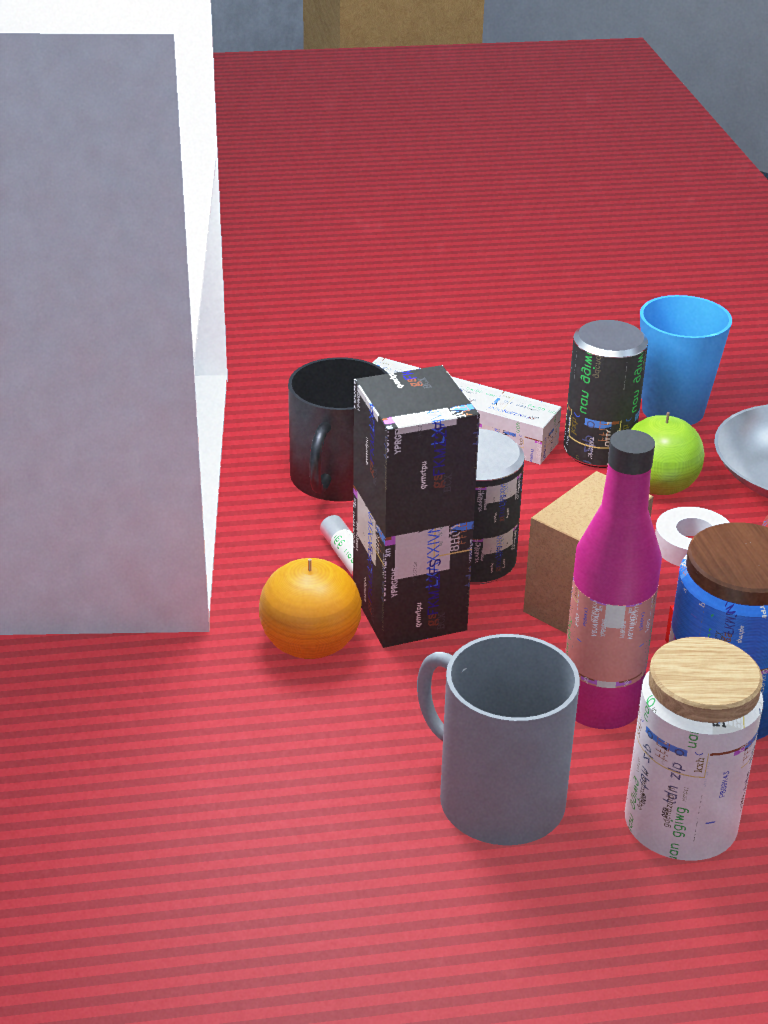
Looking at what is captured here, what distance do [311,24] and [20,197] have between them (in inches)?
105.21

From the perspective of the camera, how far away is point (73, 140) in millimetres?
1033

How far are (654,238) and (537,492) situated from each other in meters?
0.568

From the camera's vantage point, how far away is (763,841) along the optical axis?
1090 mm

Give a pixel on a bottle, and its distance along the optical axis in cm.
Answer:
(615, 589), 110.7 cm

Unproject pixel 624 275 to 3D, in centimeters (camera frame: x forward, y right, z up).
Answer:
(180.0, 27.0, 26.5)

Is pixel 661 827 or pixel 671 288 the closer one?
pixel 661 827

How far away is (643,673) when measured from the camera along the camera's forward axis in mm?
1168

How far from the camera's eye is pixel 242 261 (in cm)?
181.4

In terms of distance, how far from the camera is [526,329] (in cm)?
169.1

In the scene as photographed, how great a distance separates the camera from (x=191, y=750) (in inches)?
45.46

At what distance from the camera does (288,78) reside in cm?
230.8

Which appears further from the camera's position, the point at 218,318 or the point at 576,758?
the point at 218,318

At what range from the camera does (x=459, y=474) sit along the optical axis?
3.880 feet

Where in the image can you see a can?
(603,388)

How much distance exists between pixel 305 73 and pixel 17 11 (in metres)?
1.341

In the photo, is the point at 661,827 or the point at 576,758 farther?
the point at 576,758

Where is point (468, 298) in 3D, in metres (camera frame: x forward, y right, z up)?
(1.747, 0.092, 0.233)

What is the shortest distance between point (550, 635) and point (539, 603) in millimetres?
27
